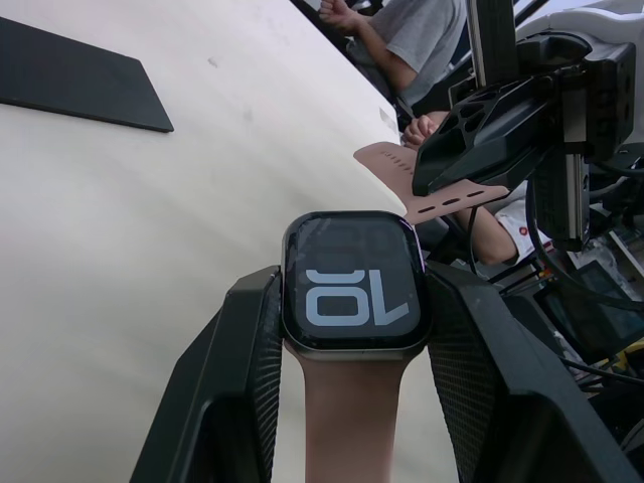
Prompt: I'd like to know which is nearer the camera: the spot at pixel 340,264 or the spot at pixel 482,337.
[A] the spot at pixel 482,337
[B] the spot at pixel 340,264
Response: A

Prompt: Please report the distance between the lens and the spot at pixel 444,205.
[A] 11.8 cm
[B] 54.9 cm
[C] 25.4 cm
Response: A

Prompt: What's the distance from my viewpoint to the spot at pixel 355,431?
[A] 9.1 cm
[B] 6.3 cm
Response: A

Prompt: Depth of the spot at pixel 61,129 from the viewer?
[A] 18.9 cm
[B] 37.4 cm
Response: A

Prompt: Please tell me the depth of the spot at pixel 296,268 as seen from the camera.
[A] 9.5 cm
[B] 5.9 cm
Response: A

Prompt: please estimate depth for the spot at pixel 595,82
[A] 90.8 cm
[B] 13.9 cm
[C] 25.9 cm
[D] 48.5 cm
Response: B

